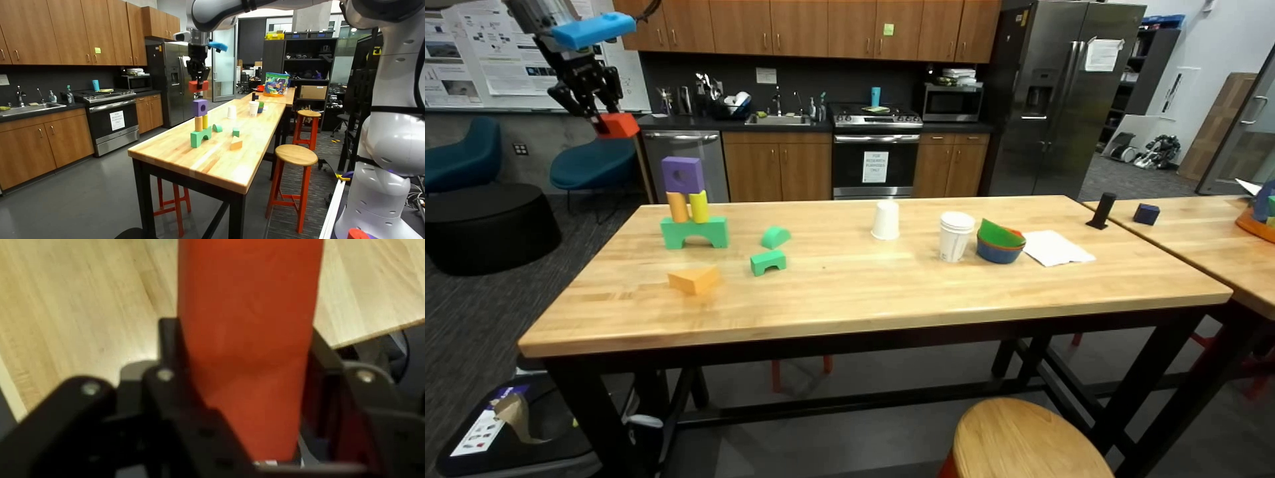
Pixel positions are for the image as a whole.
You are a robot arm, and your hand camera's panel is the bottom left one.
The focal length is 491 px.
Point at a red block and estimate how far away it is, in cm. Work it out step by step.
Pixel: (247, 283)
Endpoints: (182, 328), (312, 330)
Size in the image = sqrt((312 - 182)^2 + (330 - 328)^2) = 130 px
Real size ≈ 3.6 cm
Distance = focal length * real size / size in the image = 491 * 3.6 / 130 = 13.6 cm
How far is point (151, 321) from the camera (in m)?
0.502
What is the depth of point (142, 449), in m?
0.120
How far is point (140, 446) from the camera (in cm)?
11.9
